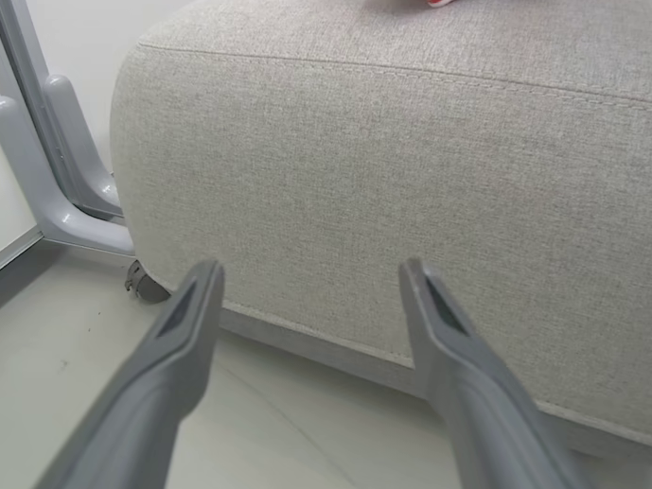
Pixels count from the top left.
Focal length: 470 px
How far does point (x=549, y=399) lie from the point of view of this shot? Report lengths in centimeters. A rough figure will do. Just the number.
32
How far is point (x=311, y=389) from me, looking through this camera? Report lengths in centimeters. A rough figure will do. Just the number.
49
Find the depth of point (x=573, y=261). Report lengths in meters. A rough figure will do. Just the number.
0.26
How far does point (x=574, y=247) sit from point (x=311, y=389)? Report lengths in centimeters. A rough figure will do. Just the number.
32
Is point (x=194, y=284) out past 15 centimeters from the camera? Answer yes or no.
no
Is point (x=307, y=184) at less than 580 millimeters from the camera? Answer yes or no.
yes
